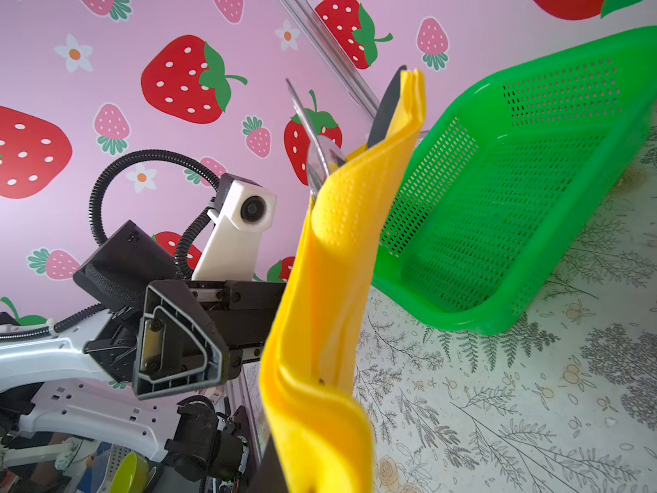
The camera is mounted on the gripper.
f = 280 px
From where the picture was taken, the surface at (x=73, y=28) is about 49.0cm away.
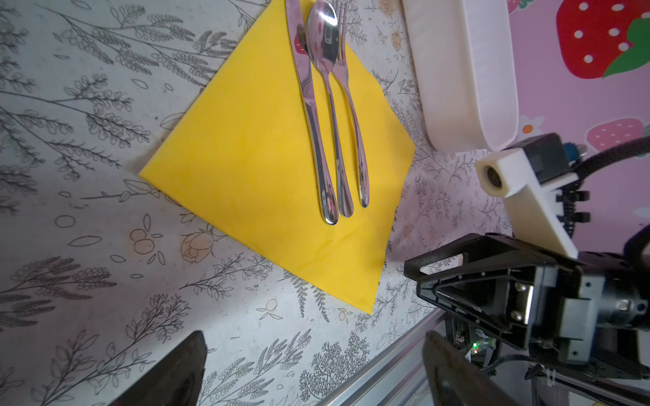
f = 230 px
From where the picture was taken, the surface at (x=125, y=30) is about 12.1cm away.
